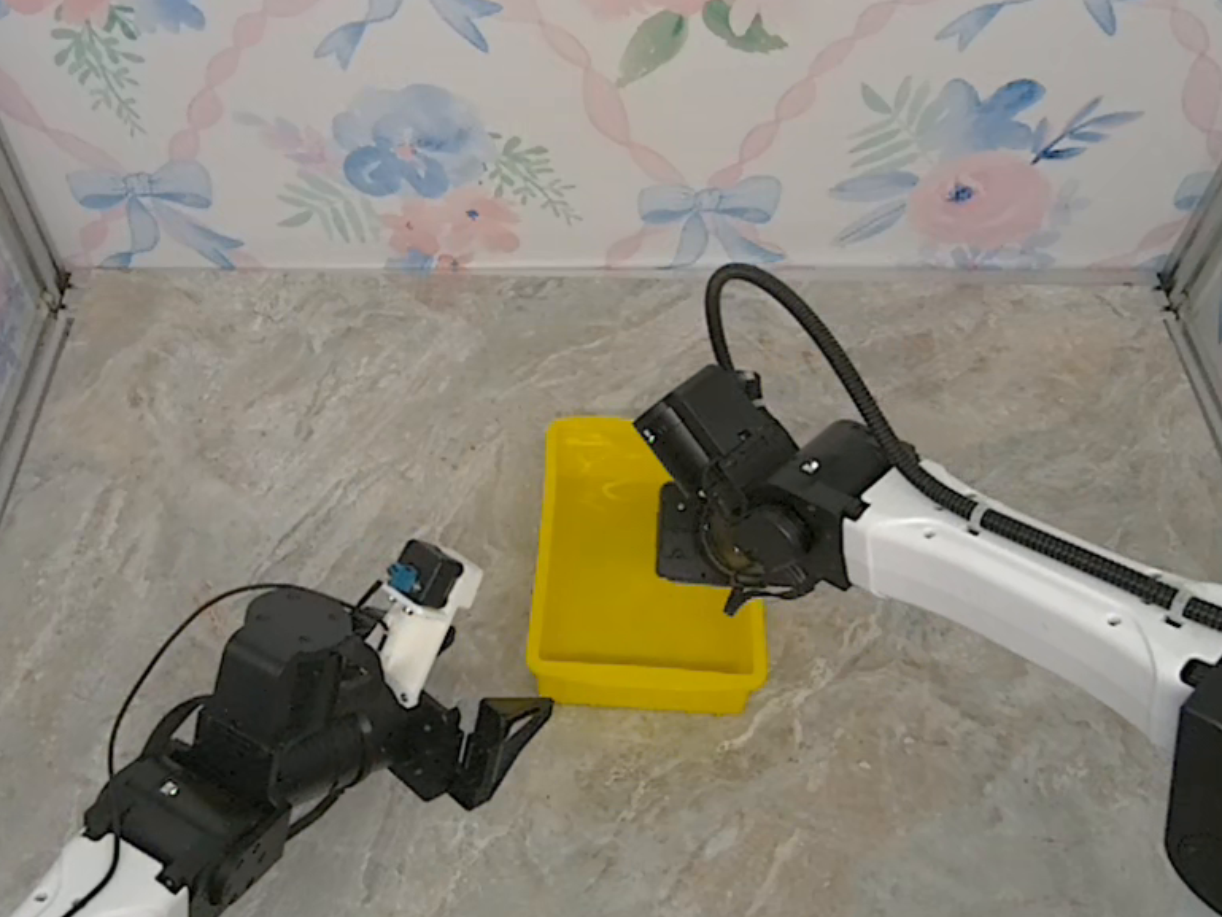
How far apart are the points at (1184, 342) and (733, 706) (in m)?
0.66
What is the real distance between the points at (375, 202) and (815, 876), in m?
0.74
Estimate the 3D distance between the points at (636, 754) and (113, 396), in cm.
59.6
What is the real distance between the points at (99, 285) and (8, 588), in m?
0.36
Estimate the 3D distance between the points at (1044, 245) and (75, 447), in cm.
98.6
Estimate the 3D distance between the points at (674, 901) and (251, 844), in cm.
37.2
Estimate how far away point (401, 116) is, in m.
1.11
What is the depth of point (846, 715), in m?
0.93
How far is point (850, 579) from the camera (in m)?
0.62
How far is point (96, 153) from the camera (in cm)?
114.6
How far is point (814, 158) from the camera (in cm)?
115.6
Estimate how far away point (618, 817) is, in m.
0.88
